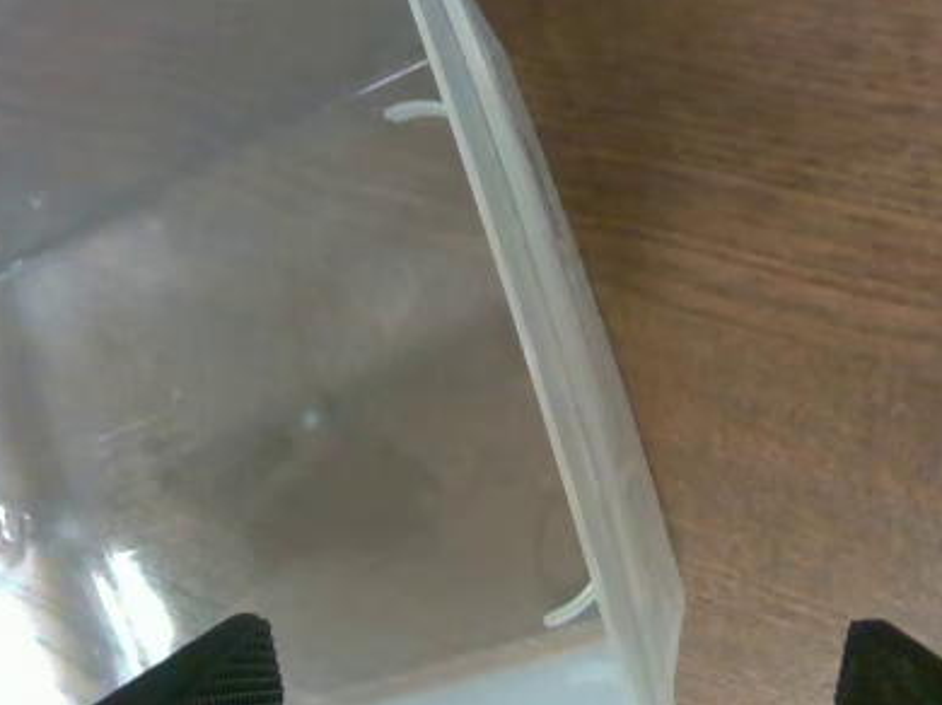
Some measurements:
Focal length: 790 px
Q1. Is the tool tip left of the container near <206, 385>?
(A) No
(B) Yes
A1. A

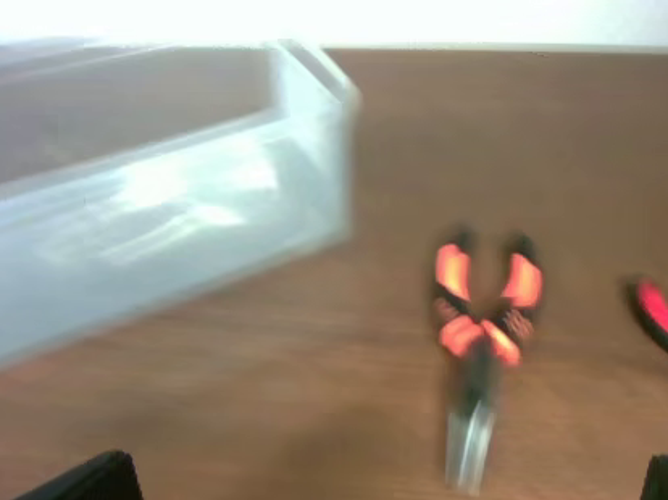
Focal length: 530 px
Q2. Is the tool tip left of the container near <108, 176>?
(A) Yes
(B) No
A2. B

